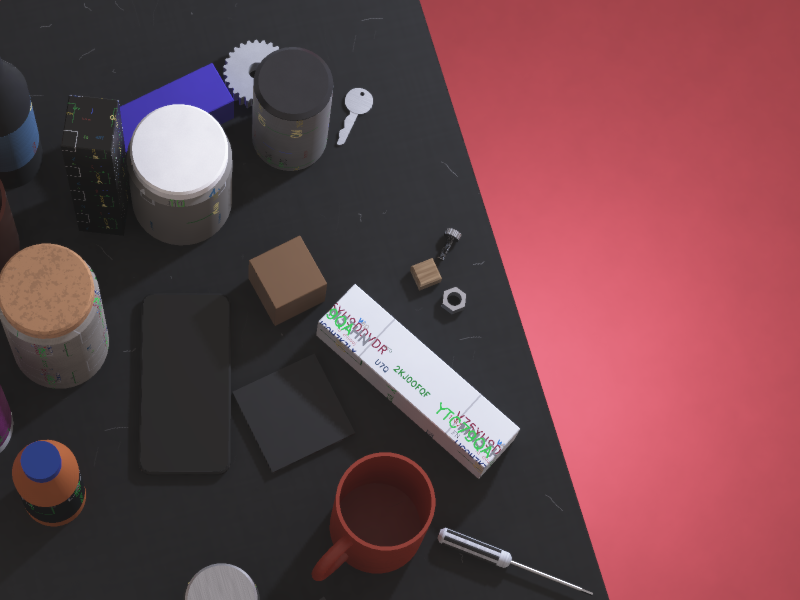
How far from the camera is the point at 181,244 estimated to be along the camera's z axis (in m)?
1.716

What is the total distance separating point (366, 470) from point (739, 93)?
3.882ft

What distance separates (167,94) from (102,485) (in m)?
0.341

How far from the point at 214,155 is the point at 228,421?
0.224 m

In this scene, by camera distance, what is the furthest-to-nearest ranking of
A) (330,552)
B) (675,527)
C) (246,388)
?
(675,527) > (246,388) > (330,552)

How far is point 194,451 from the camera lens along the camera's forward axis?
5.450ft

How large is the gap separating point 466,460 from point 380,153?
29.1 centimetres

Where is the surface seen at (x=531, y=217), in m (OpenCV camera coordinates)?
(0.167, -0.105, 2.543)

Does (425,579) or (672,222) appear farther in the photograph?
(672,222)

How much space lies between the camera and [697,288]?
2532 mm

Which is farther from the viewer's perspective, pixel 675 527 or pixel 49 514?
pixel 675 527

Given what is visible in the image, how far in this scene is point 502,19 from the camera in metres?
2.625

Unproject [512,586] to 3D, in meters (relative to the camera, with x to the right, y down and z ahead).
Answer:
(0.093, 0.237, 1.656)

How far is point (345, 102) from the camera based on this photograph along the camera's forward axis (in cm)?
177.3

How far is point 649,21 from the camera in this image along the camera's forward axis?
264.1 cm

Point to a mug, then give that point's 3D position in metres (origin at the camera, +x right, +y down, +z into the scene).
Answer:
(378, 515), at (-0.018, 0.179, 1.661)

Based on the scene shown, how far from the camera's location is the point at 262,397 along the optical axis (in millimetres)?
1682

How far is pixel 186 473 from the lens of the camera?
1.656 metres

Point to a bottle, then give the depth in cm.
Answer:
(49,482), 153.9 cm
